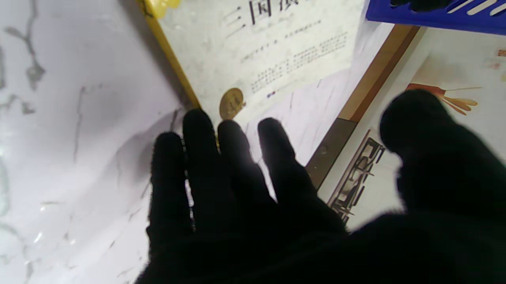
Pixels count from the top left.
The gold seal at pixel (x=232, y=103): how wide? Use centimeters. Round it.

3 cm

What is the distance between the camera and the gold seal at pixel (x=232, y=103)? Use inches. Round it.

7 in

